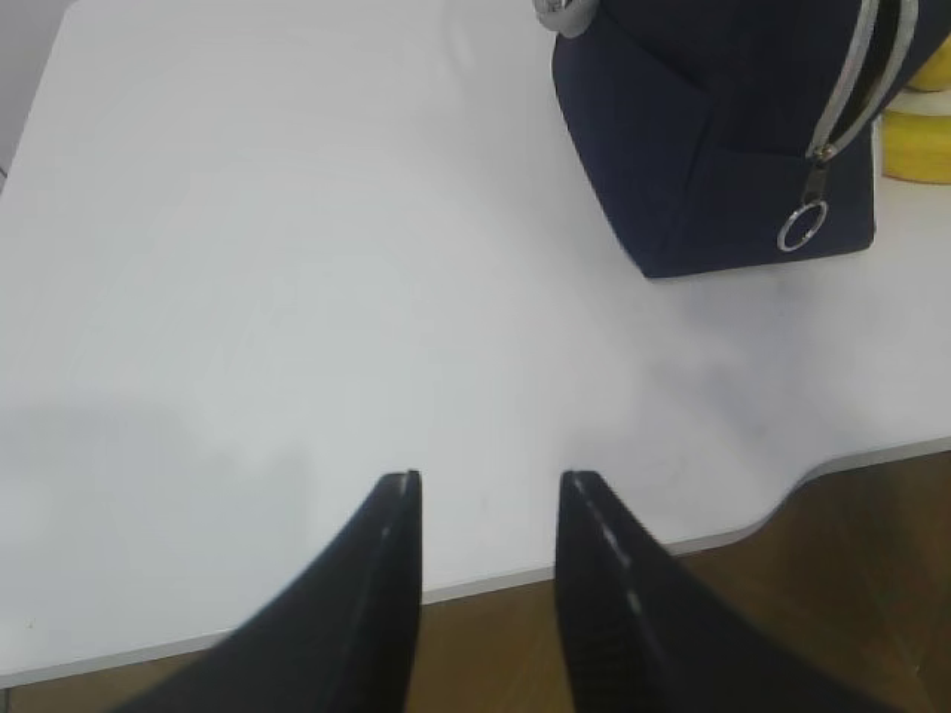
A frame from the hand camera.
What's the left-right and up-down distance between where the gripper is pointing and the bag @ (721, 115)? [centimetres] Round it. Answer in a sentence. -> Shift it 11 cm to the right and 5 cm up.
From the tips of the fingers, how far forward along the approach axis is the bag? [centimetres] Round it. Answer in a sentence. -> It's 24 cm.
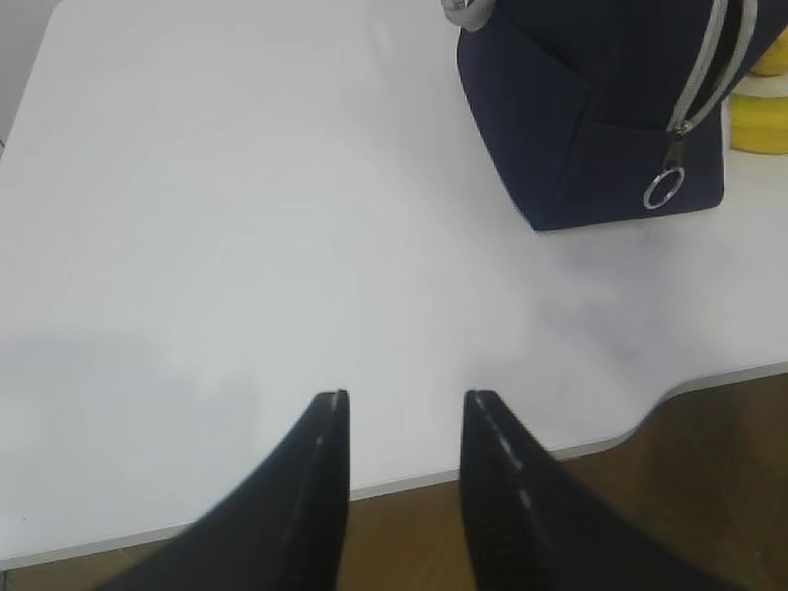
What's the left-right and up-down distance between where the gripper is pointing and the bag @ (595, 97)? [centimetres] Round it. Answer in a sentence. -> Shift it 10 cm to the right and 5 cm up.
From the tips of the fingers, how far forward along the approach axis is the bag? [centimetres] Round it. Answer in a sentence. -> It's 25 cm.
